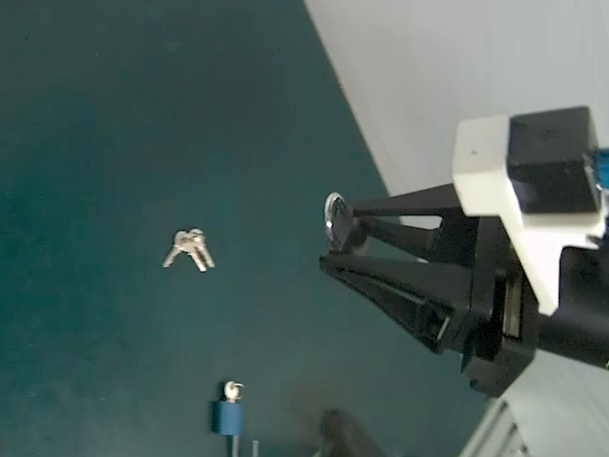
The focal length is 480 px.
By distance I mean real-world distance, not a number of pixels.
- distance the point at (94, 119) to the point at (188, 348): 21cm
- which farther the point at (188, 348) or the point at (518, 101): the point at (518, 101)
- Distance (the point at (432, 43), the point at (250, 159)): 33cm
